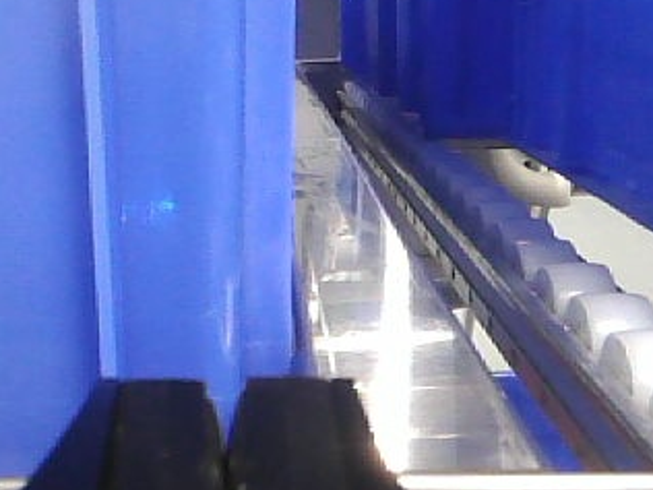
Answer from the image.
Tell me: the point at column 65, row 468 or the point at column 220, row 282, which is nearer the camera? the point at column 65, row 468
How far does the camera sit from the point at column 575, row 424? 361 mm
Okay, how far behind the point at column 244, row 143 does the point at column 406, row 389 sit? 70 mm
Work out how far the point at column 127, row 466 is from the camera's viewpoint. 96 mm
At what distance from the camera does the point at column 339, row 470 appear? 95 mm
What's the distance between the point at column 220, row 282 and the point at column 339, row 470? 129 mm
Not the pixel distance, the real one: how far is the point at column 575, row 424 from the point at column 244, row 143? 194 mm
So how far is the point at column 127, row 466 from the point at column 65, row 468? 6 mm
